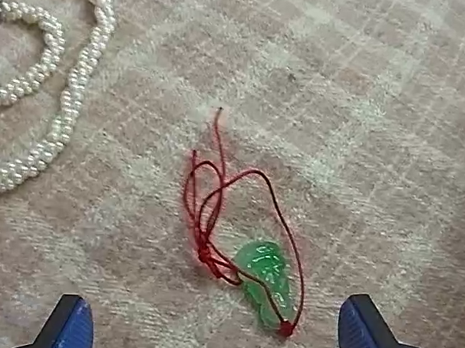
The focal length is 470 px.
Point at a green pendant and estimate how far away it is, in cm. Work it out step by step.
Pixel: (262, 257)
Edge pixels: (244, 291), (288, 278)
Size in pixels = √((288 - 244)² + (291 - 278)²) = 46 px
Physical size ≈ 1.5 cm
Distance from the camera = focal length · physical size / size in pixels = 470 · 1.5 / 46 = 15.3 cm
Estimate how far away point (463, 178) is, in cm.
17.5
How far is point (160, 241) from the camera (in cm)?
15.5
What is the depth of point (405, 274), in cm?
15.5
